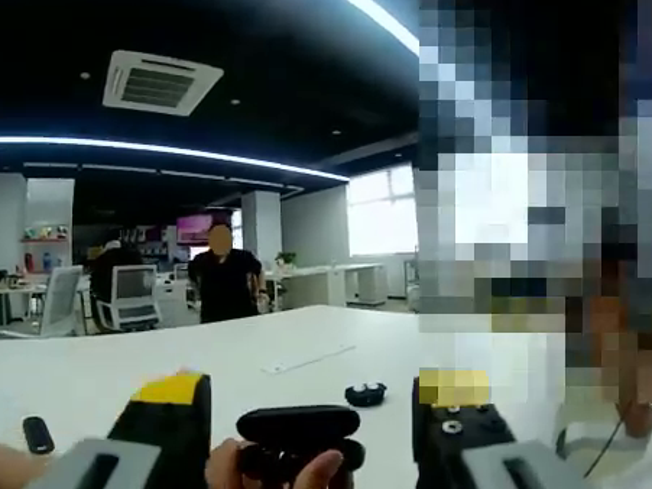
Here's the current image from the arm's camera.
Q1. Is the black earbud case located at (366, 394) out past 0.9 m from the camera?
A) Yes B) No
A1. B

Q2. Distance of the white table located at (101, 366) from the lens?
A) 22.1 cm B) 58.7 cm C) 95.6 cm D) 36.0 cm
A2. B

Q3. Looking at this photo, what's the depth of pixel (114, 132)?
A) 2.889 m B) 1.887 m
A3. A

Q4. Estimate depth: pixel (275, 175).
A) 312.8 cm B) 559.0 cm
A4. B

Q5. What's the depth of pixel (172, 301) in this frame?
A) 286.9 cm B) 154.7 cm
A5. A

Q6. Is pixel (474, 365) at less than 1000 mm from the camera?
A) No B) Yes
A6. B

